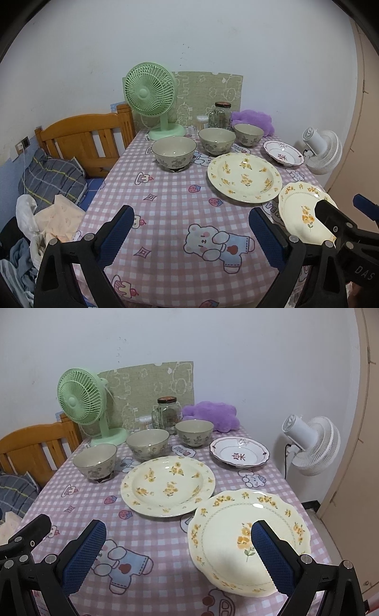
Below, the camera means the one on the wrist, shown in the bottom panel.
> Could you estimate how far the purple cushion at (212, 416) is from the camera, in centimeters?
65.0 cm
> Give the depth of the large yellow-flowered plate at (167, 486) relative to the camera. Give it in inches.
15.8 in
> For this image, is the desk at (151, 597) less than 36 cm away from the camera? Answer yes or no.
Yes
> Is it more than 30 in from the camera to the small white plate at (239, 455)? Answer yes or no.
No
